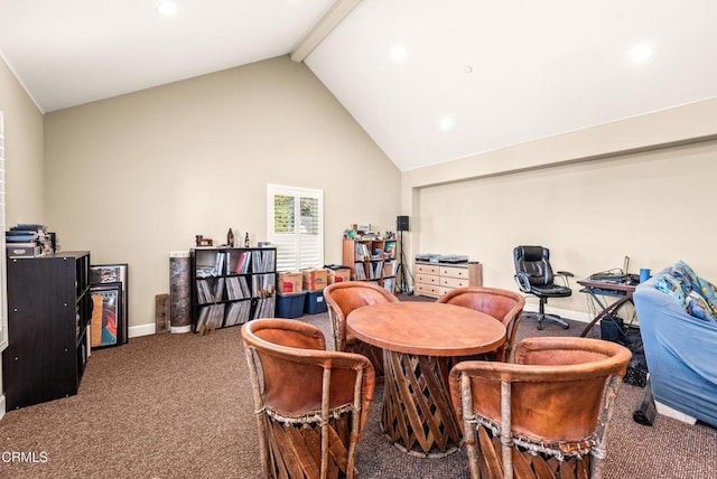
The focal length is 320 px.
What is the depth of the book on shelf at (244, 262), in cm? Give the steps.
Edges: (246, 251), (240, 273)
True size ≈ 32.5 cm
Apparent size = √((246 − 240)² + (273 − 251)²) = 23 px
Distance from the camera = focal length × true size ÷ apparent size = 320 × 32.5 ÷ 23 = 452.2 cm
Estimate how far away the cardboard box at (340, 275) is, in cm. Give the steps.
Edges: (328, 276), (350, 274)
True size ≈ 38.6 cm
Apparent size = √((350 − 328)² + (276 − 274)²) = 22 px
Distance from the camera = focal length × true size ÷ apparent size = 320 × 38.6 ÷ 22 = 561.5 cm
